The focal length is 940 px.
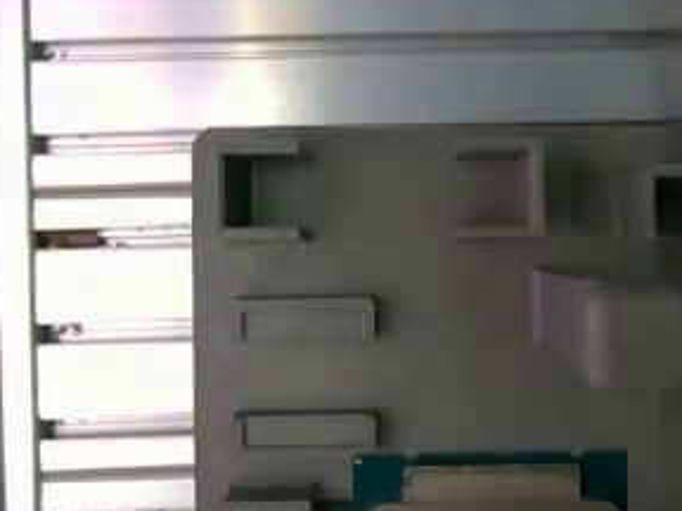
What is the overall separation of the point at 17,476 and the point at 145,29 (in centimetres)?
19.4

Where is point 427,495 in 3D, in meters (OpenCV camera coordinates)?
(0.014, 0.037, 0.148)

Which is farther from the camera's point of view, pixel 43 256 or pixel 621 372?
pixel 43 256

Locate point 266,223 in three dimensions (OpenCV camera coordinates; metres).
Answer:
(-0.030, -0.014, 0.395)

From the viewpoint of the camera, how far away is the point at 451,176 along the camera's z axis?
1.279ft

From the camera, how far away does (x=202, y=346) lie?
397 millimetres

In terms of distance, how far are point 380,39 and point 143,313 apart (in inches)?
6.03

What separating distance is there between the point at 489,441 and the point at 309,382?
79mm

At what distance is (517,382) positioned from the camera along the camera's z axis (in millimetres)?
392

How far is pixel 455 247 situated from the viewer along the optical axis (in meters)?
0.391

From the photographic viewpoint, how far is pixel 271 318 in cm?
38.4

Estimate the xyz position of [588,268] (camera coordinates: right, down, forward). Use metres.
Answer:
(0.105, 0.005, 0.390)

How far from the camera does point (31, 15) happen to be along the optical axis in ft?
1.329

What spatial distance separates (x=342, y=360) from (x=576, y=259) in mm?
107

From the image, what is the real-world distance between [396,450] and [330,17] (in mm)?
184

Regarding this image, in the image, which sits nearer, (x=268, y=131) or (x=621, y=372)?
(x=621, y=372)

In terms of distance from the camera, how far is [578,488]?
15.1 centimetres

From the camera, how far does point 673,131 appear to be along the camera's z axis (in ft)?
1.269

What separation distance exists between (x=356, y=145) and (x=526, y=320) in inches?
4.04

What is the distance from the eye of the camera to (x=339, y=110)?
15.63 inches

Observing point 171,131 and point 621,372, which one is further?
point 171,131
